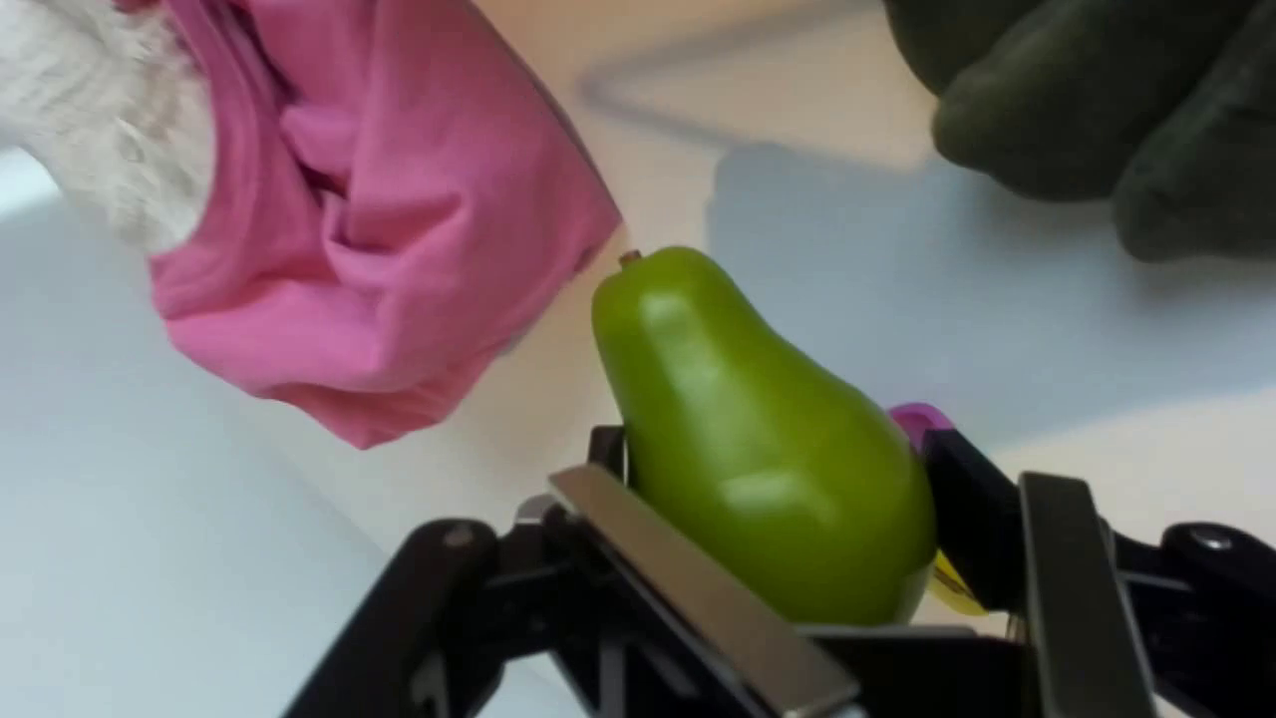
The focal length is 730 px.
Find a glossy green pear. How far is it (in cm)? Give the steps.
Location: (717, 379)
Opposite edges: (592, 304), (921, 592)
Apparent span = √((921 − 592)² + (592 − 304)²) = 437 px
Physical span ≈ 8.9 cm
Distance = focal length × physical span / apparent span = 730 × 8.9 / 437 = 14.9 cm
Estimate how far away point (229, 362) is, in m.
0.26
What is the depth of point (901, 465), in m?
0.14
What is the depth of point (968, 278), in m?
0.22
